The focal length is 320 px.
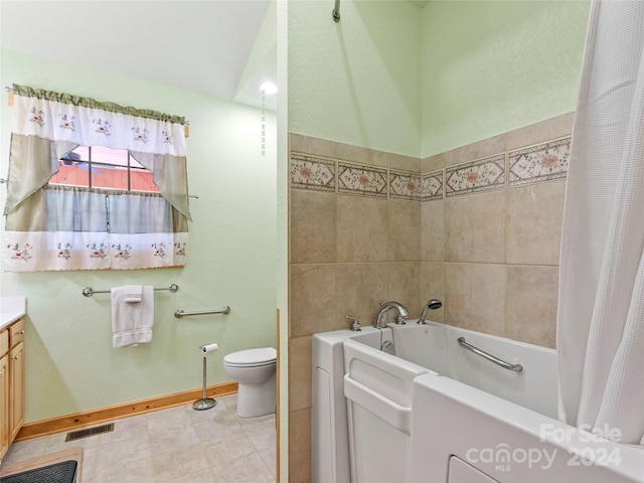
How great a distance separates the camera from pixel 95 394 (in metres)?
2.27

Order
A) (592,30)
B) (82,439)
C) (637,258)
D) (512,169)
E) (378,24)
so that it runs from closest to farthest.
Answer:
(637,258) < (592,30) < (512,169) < (378,24) < (82,439)

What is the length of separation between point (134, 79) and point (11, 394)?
87.7 inches

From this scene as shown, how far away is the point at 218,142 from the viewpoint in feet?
8.93

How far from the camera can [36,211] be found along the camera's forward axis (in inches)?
82.0

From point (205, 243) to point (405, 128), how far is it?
5.94 feet

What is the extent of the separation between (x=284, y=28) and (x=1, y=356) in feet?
7.49

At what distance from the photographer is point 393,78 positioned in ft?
5.79

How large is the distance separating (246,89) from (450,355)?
2.39m

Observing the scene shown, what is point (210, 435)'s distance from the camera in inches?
82.3

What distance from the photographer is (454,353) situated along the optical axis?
162 centimetres

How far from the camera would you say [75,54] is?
2.12 metres

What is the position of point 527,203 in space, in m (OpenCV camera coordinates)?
(0.90, -0.16, 1.38)

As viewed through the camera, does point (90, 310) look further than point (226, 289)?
No

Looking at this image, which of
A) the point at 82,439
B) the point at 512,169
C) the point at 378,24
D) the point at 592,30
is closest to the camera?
the point at 592,30

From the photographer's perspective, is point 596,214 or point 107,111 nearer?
point 596,214

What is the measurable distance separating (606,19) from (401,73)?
1.14 meters

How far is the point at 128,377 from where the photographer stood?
2.38m

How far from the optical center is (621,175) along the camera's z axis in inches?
27.2

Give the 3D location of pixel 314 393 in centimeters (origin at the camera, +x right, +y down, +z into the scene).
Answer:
(-3, 69, 143)

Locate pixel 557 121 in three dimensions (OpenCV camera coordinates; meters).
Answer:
(0.96, -0.49, 1.28)

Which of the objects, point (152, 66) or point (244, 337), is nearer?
point (152, 66)

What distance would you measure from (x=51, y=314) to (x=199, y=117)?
71.0 inches
